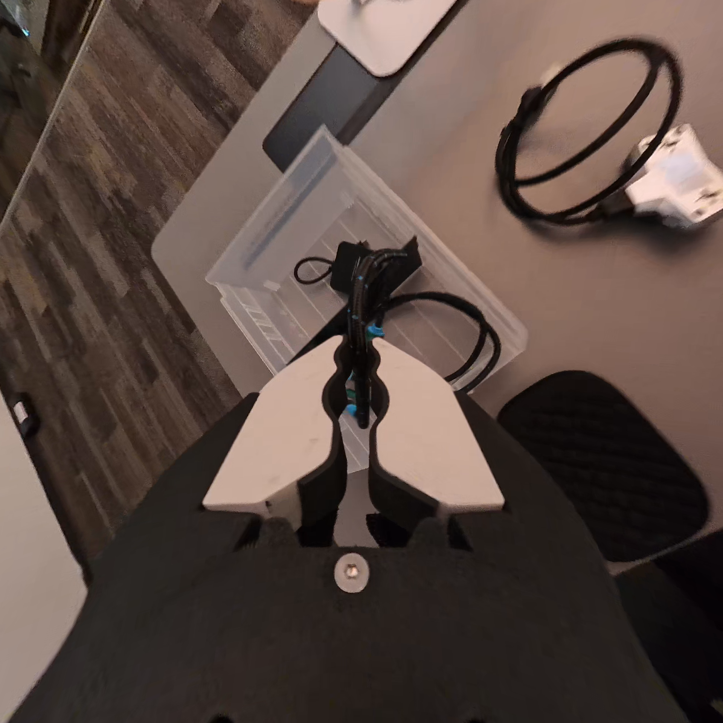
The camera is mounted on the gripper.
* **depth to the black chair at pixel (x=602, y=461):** 29.7 centimetres
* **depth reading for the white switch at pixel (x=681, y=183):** 26.3 centimetres
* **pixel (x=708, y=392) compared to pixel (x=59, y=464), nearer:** Pixel (x=708, y=392)
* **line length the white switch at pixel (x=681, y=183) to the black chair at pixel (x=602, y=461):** 25.8 centimetres
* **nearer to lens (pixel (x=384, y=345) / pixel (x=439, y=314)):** Pixel (x=384, y=345)
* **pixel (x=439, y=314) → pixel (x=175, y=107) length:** 193.2 centimetres
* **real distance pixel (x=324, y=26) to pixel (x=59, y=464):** 268.9 centimetres
